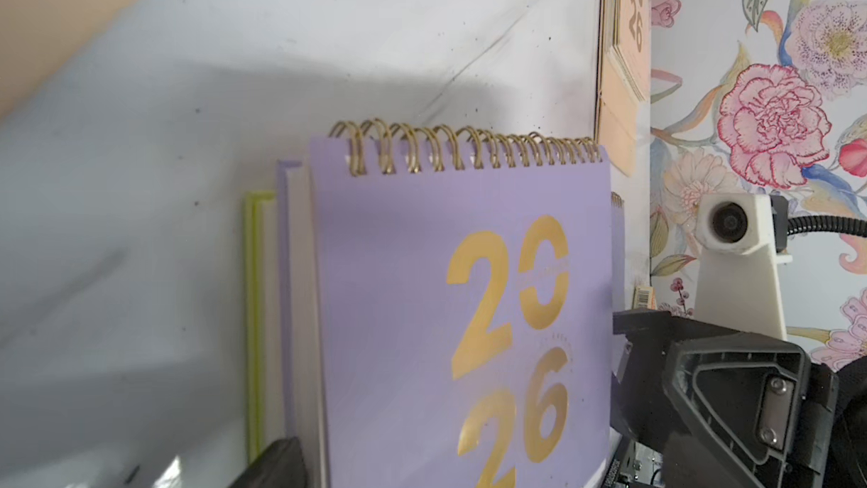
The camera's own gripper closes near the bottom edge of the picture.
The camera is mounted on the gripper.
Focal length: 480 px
- In this camera frame, is the lilac calendar located at <461, 258> above or below where the gripper is pointing, i.e. should it move up or down?
- Up.
- how far is the lilac calendar located at <461, 258> off the gripper centerline, left or right, in centimeters?
- 0.6 cm to the left.
- Please estimate how far the lilac calendar located at <461, 258> lies ahead of the gripper tips along its pointing axis. In centimeters, please.
- 3.9 cm.
